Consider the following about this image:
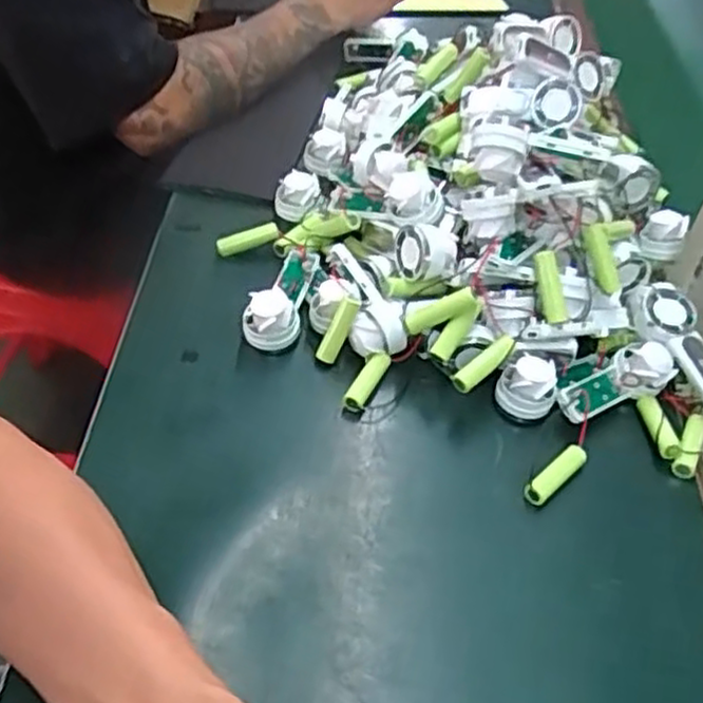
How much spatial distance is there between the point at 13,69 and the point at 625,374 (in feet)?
1.901

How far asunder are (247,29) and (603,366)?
0.524 meters

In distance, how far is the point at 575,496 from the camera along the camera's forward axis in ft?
1.650

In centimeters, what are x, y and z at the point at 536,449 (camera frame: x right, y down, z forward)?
(12.4, 6.6, 52.3)

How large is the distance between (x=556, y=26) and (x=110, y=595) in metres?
0.602

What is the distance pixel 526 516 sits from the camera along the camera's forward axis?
0.490 metres

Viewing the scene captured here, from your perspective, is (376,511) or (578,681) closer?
(578,681)

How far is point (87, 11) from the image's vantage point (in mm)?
673

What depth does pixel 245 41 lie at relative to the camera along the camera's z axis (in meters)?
0.820

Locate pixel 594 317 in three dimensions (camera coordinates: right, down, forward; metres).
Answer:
(0.174, -0.024, 0.560)

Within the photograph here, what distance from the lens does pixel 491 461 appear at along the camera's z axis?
51.8 centimetres

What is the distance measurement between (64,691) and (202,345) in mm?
280

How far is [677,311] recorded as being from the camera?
0.562 m

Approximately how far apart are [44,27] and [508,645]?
60.3 centimetres

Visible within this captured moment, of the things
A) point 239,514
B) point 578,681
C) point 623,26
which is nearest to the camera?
point 578,681

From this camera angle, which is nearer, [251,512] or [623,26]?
[251,512]

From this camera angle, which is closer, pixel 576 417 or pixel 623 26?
pixel 576 417

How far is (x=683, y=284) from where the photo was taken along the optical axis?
1.934 ft

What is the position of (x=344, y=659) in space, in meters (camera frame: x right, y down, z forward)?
(-0.004, 0.166, 0.419)

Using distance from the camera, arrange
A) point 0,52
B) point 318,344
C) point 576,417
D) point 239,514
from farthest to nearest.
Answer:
point 0,52, point 318,344, point 576,417, point 239,514

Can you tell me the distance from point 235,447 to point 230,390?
0.055 m

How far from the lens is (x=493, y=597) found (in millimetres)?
448

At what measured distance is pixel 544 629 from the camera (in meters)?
0.437
